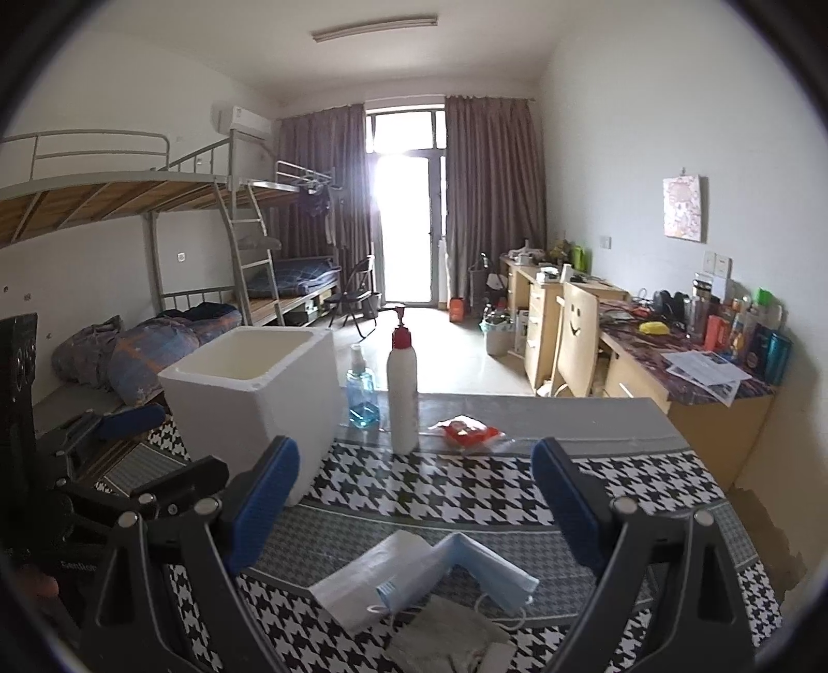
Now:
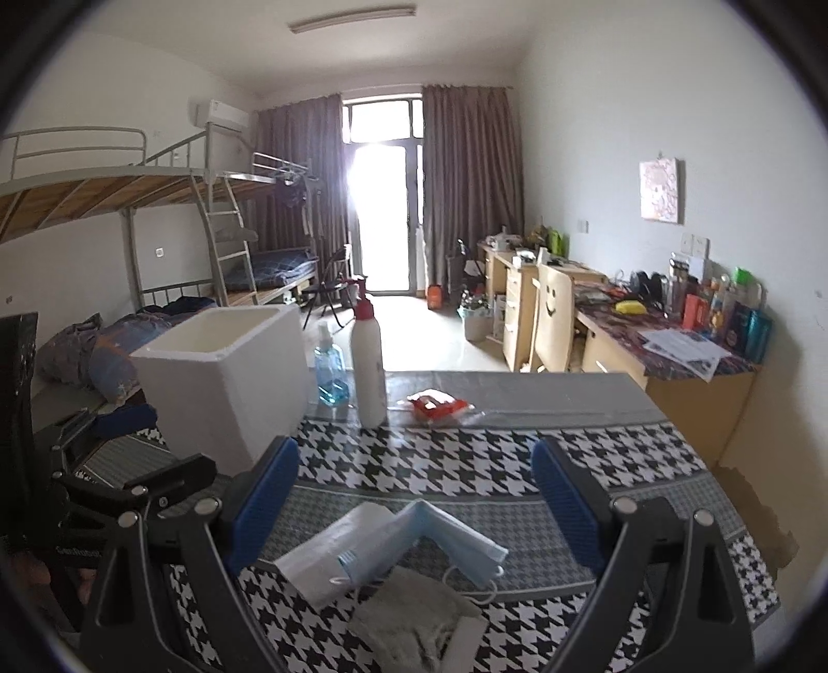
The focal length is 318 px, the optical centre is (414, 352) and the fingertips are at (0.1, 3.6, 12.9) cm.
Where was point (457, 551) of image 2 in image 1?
[490, 581]
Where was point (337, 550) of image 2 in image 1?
[374, 580]
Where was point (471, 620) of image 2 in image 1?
[500, 646]
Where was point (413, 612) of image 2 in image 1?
[447, 639]
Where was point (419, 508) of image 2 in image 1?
[456, 540]
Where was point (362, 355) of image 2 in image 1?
[398, 384]
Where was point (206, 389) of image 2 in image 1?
[240, 416]
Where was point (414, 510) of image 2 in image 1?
[451, 542]
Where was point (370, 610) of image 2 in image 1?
[407, 638]
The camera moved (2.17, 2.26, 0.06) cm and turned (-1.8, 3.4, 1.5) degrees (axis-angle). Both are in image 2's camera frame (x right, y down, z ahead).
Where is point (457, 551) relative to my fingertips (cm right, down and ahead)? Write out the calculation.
Match in image 1: (490, 581)
Lens distortion: too large to triangulate
Depth ≈ 22.4 cm
Right of the camera ≈ 3.5 cm
Down from the camera ≈ 16.4 cm
Offset = (right, down, depth) − fingertips = (3.5, 16.4, 22.4) − (0.1, 3.6, 12.9) = (3.4, 12.8, 9.5) cm
Between the fingers? no
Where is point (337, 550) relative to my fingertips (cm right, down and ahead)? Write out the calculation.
Match in image 1: (374, 580)
Lens distortion: too large to triangulate
Depth ≈ 22.4 cm
Right of the camera ≈ -6.4 cm
Down from the camera ≈ 16.6 cm
Offset = (right, down, depth) − fingertips = (-6.4, 16.6, 22.4) − (0.1, 3.6, 12.9) = (-6.5, 13.0, 9.5) cm
Between the fingers? no
